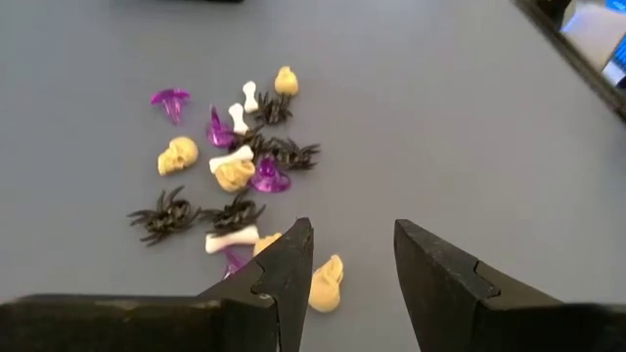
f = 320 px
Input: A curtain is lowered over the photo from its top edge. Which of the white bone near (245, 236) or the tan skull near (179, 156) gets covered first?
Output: the tan skull
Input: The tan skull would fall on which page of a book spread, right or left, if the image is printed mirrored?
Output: right
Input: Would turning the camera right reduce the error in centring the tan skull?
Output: no
